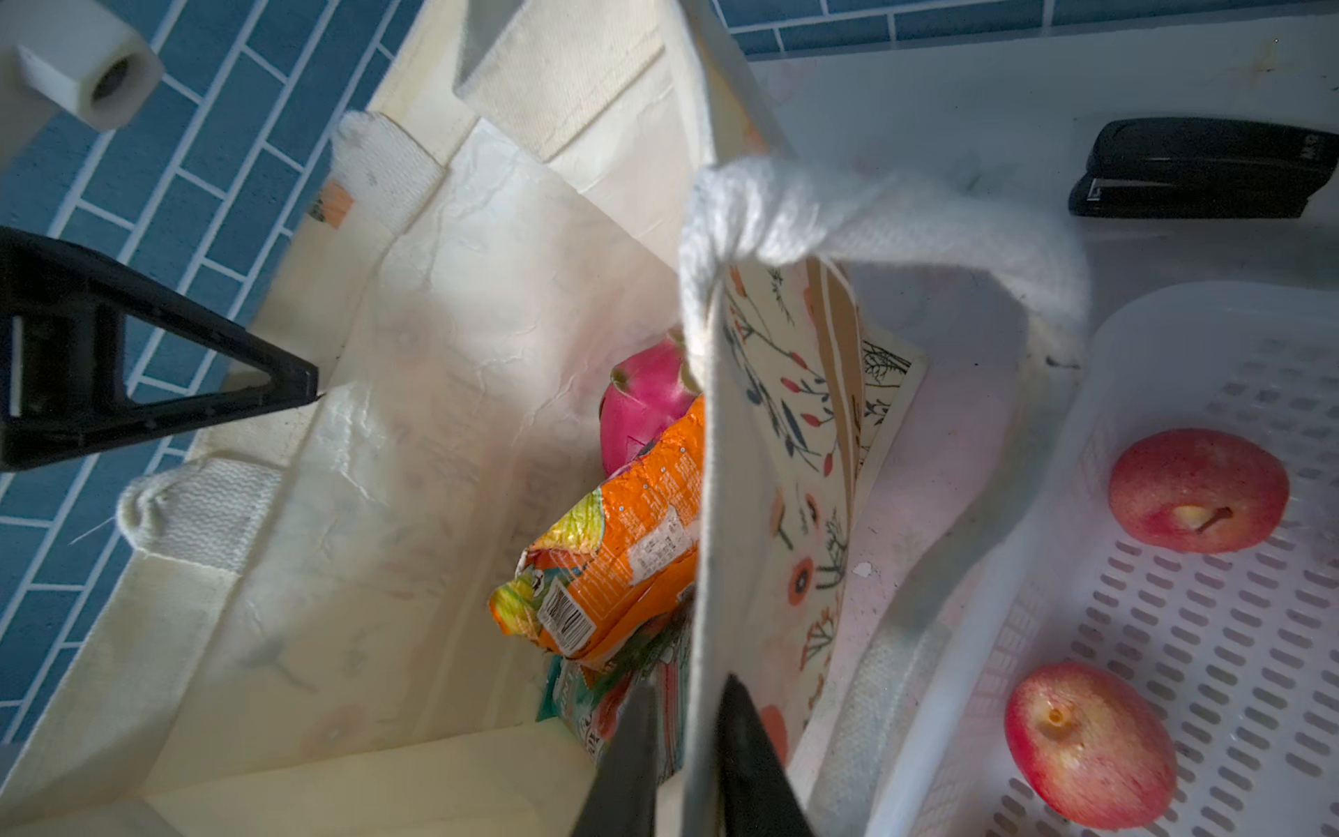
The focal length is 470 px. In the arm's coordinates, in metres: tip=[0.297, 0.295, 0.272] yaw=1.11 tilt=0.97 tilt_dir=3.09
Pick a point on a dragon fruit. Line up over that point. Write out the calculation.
Dragon fruit: at (653, 390)
Spot straight below the gripper: (874, 664)
Error right in the picture ≈ -0.074 m
Error up in the picture ≈ 0.133 m
Picture right, in the arm's axes = (cos(yaw), sin(yaw)) = (cos(1.11), sin(1.11)) = (0.445, 0.896)
Picture up, in the arm's axes = (-sin(yaw), cos(yaw)) = (-0.896, 0.445)
Move = error right × picture right + error up × picture up = -0.074 × (0.445, 0.896) + 0.133 × (-0.896, 0.445) = (-0.152, -0.007) m
Target = tip + move = (0.297, 0.295) + (-0.152, -0.007) = (0.145, 0.288) m
Distance to move = √((-0.152)² + (-0.007)²) = 0.152 m
Lined up to begin with (within 0.02 m)? 0.152 ≥ 0.02, so no
